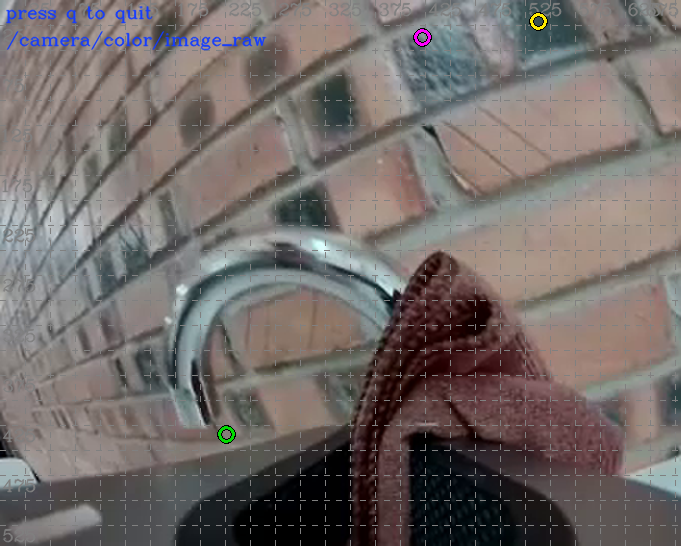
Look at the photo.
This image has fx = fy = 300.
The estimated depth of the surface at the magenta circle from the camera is 15.3 cm.
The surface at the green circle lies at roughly 27.3 cm from the camera.
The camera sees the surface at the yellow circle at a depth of 12.2 cm.
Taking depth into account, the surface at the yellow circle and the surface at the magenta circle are 7.0 cm apart.
